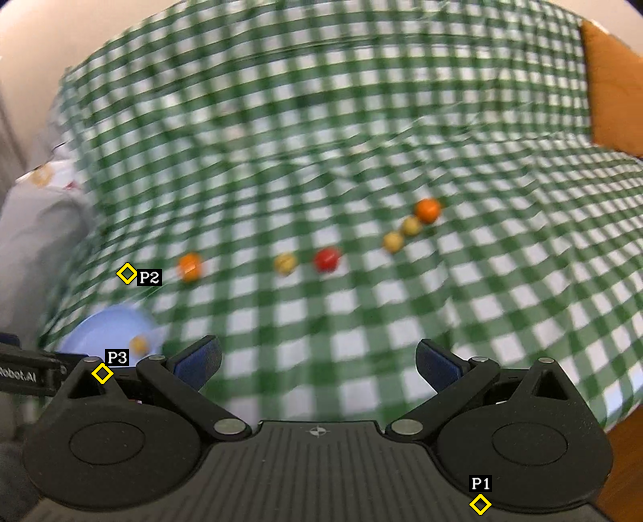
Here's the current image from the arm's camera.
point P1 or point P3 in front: Point P1
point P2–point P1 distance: 52 cm
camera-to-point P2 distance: 43 cm
